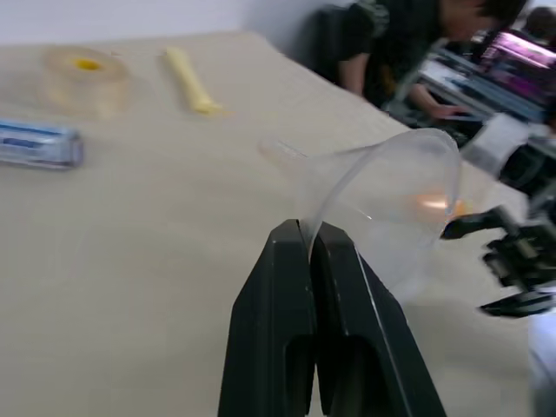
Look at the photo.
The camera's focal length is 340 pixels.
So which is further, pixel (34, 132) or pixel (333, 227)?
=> Pixel (34, 132)
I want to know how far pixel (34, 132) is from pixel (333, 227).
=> 380 mm
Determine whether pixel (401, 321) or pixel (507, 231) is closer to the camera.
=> Pixel (401, 321)
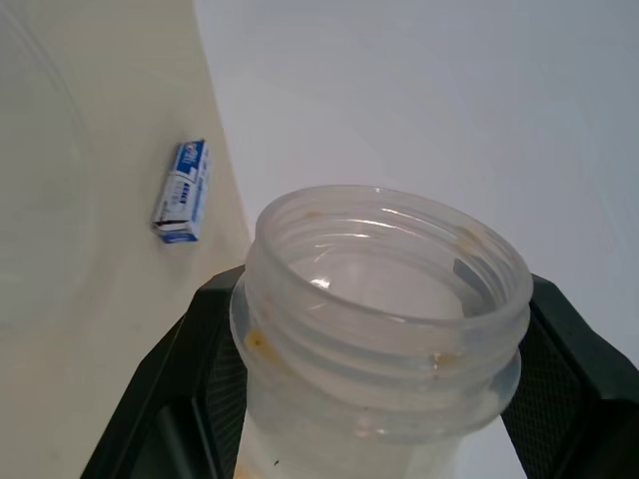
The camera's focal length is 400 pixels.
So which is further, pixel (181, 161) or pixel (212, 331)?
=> Pixel (181, 161)
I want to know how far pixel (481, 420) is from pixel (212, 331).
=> 50 mm
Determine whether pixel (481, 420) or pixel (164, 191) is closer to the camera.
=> Pixel (481, 420)
